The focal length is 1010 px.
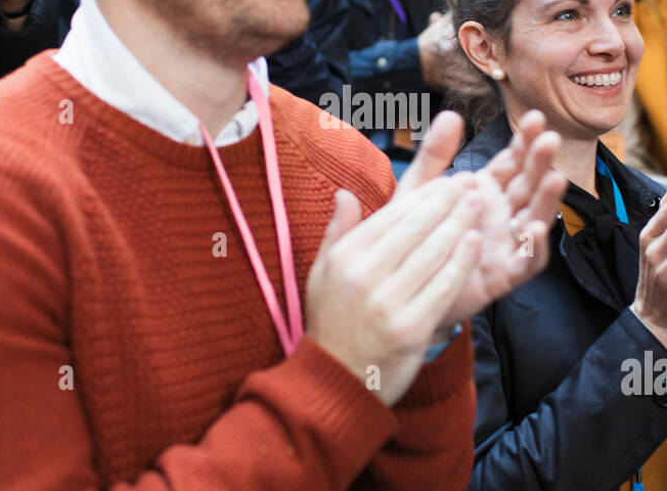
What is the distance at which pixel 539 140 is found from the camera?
938 millimetres

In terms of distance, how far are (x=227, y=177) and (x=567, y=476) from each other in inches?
24.3

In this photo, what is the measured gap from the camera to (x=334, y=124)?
1296 millimetres

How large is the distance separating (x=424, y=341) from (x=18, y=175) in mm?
394

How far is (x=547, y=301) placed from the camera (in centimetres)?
151

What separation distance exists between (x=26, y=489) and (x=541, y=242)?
510 mm

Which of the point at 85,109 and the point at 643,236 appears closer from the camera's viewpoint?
the point at 85,109

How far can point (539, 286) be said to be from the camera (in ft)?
4.99

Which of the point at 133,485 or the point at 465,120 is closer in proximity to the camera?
the point at 133,485

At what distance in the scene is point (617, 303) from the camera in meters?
1.53

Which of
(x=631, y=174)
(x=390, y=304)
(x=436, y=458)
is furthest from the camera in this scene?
(x=631, y=174)

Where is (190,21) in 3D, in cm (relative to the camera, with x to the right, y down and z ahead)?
(-14, -22, 100)

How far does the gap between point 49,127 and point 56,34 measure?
37.9 inches

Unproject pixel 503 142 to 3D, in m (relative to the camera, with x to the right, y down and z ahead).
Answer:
(0.28, -0.17, 1.66)

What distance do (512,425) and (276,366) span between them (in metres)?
0.63

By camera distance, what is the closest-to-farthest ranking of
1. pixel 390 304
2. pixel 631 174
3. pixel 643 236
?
pixel 390 304, pixel 643 236, pixel 631 174

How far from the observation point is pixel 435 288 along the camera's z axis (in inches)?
35.0

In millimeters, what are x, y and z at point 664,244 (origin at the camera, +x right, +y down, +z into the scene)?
(429, -1, 1292)

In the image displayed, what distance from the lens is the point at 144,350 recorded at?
3.15ft

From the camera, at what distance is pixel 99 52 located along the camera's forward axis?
1.03 meters

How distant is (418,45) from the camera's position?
7.69ft

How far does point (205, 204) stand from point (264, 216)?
0.26ft
